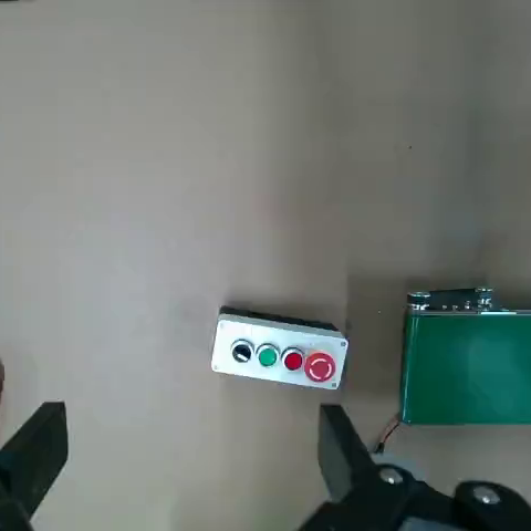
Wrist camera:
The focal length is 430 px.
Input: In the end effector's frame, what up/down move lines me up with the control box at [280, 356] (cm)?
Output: Down 10.8 cm.
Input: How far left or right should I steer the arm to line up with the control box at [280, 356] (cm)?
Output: Right 8.1 cm.
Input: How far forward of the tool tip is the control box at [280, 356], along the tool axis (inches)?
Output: ~15.2 in.
